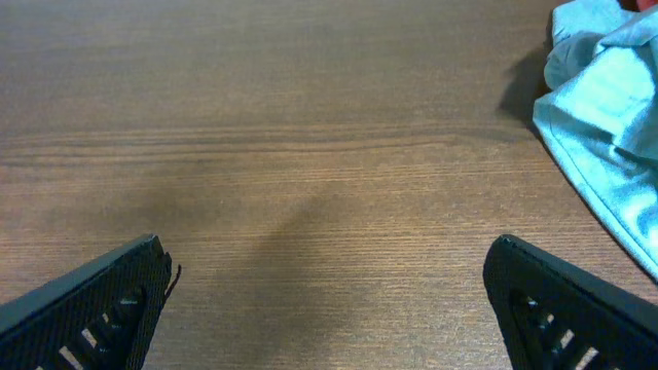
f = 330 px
Operator: Suppose you drive the end effector forward by 8 cm. Would you still come up short of the light blue cloth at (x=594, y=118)? Reply YES or NO.
Robot: YES
Operator: Which side of the fingers is the light blue cloth on, and how far over?
Robot: Right 18.1 cm
Operator: I'd like to know the vertical offset, gripper frame, from my fingers' line to the light blue cloth.
Robot: Up 1.8 cm
